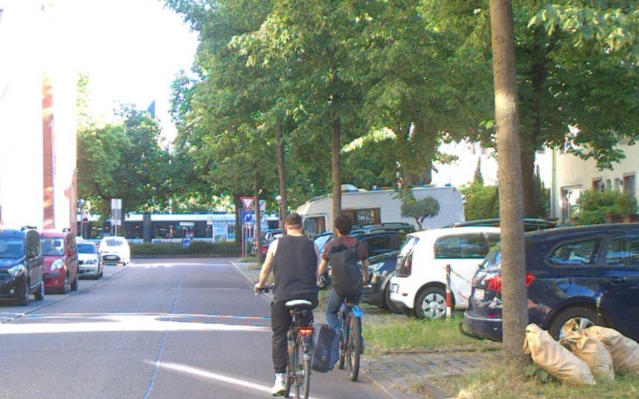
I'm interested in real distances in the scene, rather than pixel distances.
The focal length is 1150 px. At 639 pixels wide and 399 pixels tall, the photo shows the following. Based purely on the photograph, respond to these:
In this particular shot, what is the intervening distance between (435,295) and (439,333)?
3.29 metres

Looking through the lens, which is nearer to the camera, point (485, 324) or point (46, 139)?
point (485, 324)

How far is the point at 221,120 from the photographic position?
40.0 metres

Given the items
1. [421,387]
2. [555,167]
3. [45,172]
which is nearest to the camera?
[421,387]

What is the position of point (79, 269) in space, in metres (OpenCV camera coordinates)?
(-7.61, 2.13, 36.08)

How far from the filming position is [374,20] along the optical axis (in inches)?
921

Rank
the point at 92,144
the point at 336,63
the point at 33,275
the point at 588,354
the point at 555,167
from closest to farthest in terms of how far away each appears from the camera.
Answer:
the point at 588,354 < the point at 336,63 < the point at 33,275 < the point at 555,167 < the point at 92,144

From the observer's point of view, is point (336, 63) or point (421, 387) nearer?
point (421, 387)

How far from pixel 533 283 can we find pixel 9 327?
34.4 ft

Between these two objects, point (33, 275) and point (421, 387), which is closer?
point (421, 387)

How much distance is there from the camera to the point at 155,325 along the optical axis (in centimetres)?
1903

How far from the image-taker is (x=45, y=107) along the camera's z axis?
60.7 m

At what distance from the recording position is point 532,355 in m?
10.7

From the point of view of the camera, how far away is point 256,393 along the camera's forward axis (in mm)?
11236

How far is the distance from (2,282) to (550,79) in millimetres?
14700

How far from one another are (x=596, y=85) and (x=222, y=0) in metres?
10.0

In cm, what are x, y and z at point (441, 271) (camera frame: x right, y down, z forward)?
(199, 114, 1907)

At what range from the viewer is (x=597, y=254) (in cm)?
1310

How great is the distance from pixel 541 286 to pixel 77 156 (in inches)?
2468

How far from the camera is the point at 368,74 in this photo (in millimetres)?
22874

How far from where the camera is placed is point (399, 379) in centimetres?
1240

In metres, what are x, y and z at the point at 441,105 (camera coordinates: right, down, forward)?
(2.56, -1.88, 24.72)

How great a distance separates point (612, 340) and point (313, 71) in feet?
45.8
